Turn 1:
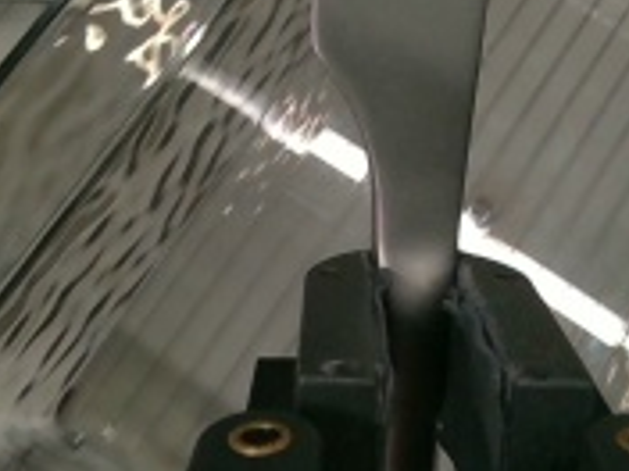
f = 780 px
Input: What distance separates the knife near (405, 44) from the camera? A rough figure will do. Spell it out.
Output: eighty-two millimetres
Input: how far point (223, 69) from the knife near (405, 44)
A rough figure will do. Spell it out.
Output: one hundred thirty-three millimetres
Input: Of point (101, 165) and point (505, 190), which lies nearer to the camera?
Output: point (101, 165)
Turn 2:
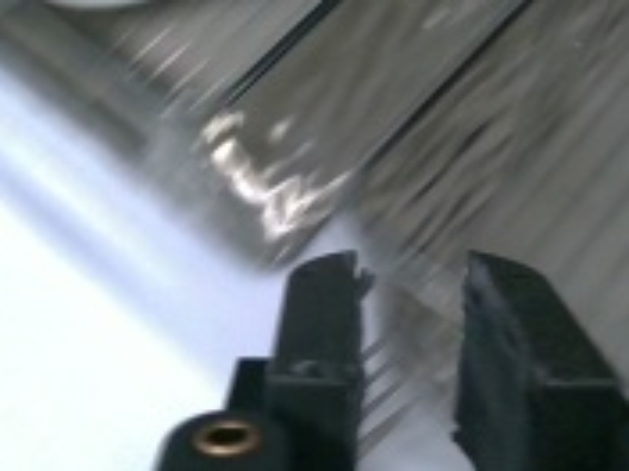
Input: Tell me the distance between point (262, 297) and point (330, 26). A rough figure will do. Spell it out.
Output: eighty-one millimetres
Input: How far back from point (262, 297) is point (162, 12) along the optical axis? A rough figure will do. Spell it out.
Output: fifty-three millimetres
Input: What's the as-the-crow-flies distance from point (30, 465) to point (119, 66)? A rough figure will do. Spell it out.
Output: one hundred thirty-one millimetres
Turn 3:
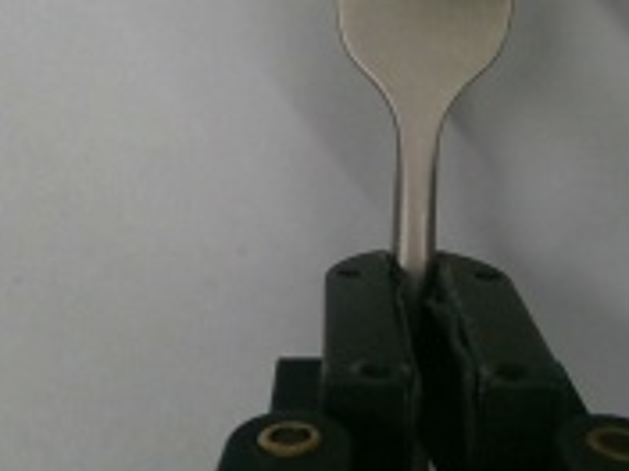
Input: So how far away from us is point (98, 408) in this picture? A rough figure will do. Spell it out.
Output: one hundred twenty-six millimetres
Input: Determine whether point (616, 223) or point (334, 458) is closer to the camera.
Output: point (334, 458)
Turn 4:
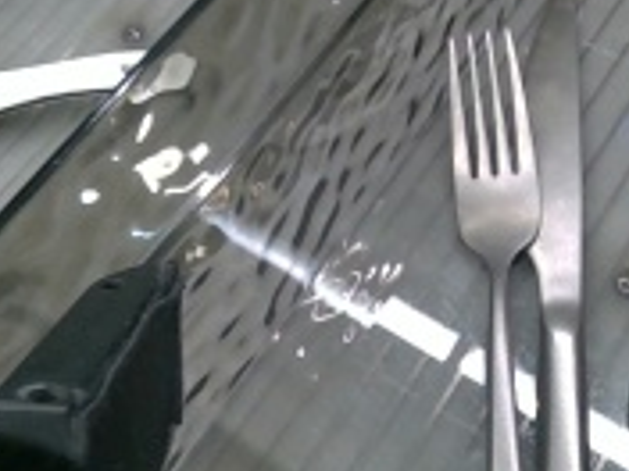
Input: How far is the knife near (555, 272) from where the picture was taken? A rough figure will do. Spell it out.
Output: two hundred eight millimetres
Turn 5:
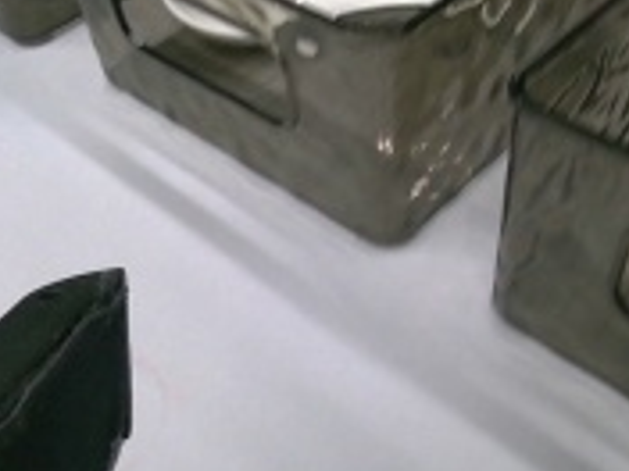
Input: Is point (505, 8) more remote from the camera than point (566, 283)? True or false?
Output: true
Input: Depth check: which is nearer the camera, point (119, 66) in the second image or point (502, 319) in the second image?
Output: point (502, 319) in the second image
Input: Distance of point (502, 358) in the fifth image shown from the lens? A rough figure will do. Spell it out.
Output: two hundred seven millimetres
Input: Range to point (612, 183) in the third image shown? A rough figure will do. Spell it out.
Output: one hundred twenty millimetres
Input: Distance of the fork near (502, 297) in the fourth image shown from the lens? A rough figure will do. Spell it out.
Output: two hundred eight millimetres
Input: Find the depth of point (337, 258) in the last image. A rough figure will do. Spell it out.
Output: two hundred thirty-six millimetres
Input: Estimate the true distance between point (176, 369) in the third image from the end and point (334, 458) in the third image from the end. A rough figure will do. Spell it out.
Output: sixty-four millimetres
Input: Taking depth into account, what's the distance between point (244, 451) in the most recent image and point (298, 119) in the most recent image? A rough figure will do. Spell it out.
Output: ninety-two millimetres
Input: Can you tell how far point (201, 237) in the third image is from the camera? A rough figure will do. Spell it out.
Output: one hundred twenty-five millimetres
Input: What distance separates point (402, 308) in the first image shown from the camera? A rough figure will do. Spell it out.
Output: eighty-eight millimetres
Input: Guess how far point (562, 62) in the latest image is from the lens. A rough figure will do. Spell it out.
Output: one hundred seventy-seven millimetres
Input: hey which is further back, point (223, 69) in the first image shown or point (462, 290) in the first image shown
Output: point (223, 69) in the first image shown
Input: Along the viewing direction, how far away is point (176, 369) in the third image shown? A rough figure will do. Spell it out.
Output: one hundred twenty-five millimetres
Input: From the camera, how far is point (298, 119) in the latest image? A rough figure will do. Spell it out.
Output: two hundred twenty-two millimetres
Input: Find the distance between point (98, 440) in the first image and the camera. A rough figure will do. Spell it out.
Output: two hundred thirty-three millimetres
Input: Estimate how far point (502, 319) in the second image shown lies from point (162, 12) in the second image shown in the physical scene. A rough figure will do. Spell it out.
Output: two hundred fifteen millimetres
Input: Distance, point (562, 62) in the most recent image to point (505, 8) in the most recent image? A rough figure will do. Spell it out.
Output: forty-three millimetres
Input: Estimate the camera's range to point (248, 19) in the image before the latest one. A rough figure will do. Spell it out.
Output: one hundred ninety-three millimetres
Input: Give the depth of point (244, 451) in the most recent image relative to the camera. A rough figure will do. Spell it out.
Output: one hundred ninety-seven millimetres
